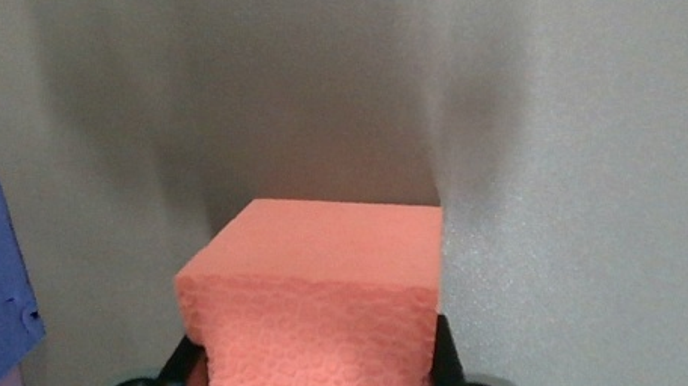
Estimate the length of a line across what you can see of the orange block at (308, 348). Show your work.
Actual size ≈ 5.1 cm
Opposite edges: (207, 348), (432, 348)
Size in pixels = 432 - 207 = 225 px
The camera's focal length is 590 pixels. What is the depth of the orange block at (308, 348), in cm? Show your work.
Distance = focal length · actual size / size in pixels = 590 · 5.1 / 225 = 13.4 cm
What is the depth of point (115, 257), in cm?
19.5
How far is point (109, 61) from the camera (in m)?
0.178
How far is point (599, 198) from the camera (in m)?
0.178
